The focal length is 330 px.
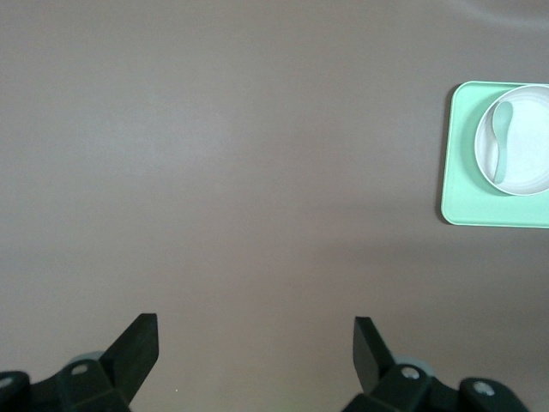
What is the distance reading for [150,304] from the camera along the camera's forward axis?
66.1 cm

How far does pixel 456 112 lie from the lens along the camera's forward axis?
2.008ft

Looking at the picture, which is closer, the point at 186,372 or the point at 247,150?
the point at 247,150

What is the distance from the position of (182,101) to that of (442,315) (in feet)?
2.158

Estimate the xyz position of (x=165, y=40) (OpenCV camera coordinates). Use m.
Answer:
(-0.203, -0.306, 0.599)

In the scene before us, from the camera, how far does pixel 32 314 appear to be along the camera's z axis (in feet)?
2.173

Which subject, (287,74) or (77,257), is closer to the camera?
(287,74)

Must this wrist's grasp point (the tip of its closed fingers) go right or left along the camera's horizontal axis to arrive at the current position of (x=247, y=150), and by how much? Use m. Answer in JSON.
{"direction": "left", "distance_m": 0.045}

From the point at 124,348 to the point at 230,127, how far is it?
539 millimetres

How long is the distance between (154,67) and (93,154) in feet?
0.651

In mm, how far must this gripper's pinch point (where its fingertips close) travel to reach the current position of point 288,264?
492

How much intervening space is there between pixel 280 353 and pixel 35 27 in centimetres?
76.5

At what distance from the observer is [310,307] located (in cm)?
66.4

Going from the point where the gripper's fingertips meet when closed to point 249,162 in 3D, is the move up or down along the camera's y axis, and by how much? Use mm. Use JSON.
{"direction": "up", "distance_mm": 151}

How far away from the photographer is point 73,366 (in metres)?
0.106

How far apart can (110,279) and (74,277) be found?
72 mm

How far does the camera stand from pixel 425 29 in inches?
23.59

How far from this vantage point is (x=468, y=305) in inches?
26.19

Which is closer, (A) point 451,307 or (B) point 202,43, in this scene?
(B) point 202,43

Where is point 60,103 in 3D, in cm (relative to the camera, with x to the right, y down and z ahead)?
(-40.2, -19.7, 61.1)

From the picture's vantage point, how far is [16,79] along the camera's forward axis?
605mm

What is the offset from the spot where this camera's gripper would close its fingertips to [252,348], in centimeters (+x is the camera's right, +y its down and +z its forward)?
(-4.0, 22.1, 51.0)

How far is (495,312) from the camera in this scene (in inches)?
26.26

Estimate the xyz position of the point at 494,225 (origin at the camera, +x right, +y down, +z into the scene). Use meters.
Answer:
(0.421, 0.030, 0.639)

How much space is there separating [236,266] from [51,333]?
0.402 metres
